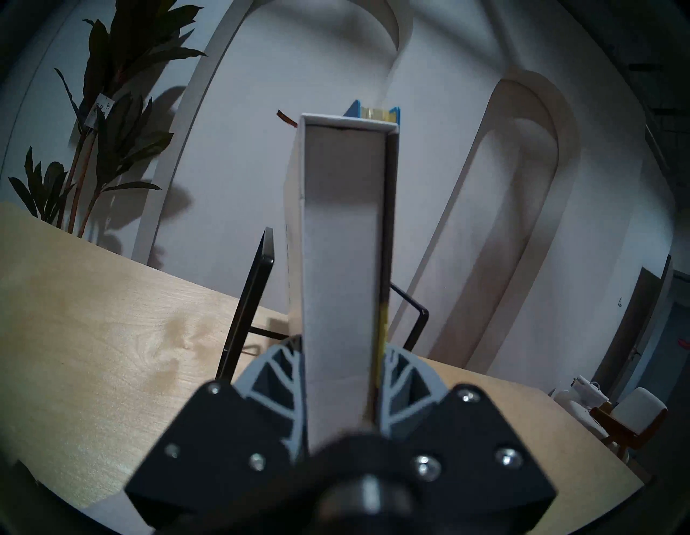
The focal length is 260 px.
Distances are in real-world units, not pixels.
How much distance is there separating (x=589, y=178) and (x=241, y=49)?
2.17 m

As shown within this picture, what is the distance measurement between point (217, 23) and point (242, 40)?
218mm

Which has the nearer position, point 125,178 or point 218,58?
point 125,178

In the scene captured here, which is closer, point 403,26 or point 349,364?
point 349,364

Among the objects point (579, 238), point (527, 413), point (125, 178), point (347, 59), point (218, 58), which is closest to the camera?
point (527, 413)

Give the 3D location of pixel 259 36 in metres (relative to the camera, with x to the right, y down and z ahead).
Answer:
(-0.400, -1.138, 1.107)

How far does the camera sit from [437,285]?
62.67 inches

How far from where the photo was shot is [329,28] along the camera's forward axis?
114.9 centimetres

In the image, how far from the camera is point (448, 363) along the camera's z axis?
1.75m

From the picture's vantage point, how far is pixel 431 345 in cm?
169.1

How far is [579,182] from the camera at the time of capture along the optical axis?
1.40 metres

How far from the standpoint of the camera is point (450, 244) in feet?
5.06

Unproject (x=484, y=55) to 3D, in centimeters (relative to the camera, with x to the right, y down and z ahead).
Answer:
(73.2, -108.8, 112.6)

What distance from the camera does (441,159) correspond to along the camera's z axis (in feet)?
4.00

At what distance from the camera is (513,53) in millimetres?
1143

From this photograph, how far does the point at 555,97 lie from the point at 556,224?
0.80 meters

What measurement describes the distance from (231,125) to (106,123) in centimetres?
55.6
